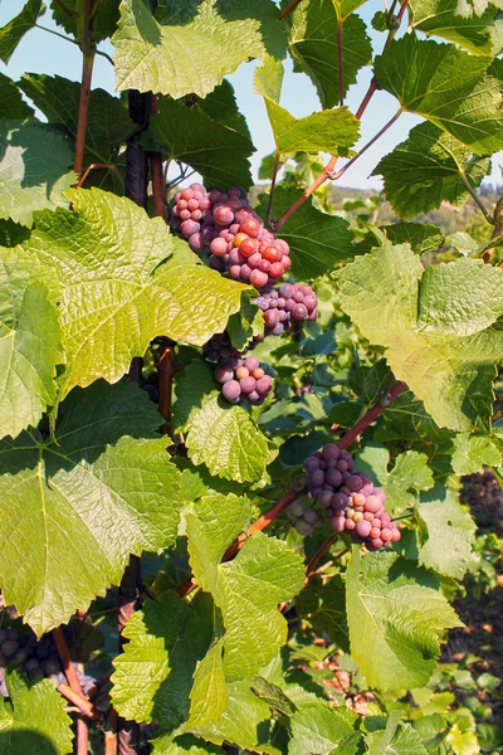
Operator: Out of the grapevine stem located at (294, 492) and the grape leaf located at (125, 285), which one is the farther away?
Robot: the grapevine stem
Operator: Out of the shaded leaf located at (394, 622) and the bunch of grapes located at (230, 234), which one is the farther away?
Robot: the shaded leaf
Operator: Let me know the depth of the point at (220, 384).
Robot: about 31.2in
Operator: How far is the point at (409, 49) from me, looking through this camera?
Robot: about 29.6in
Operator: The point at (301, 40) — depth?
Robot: about 31.9in
